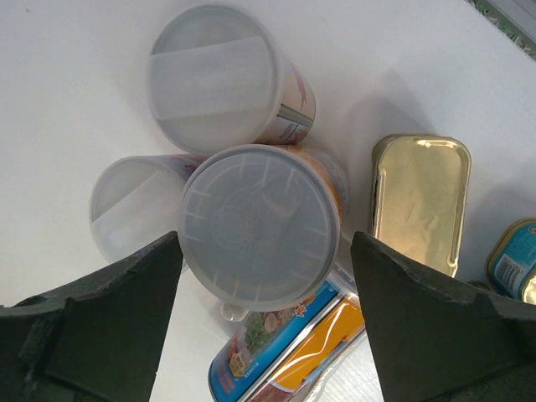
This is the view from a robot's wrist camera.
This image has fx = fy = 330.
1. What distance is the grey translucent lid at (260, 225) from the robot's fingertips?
roughly 2.5 cm
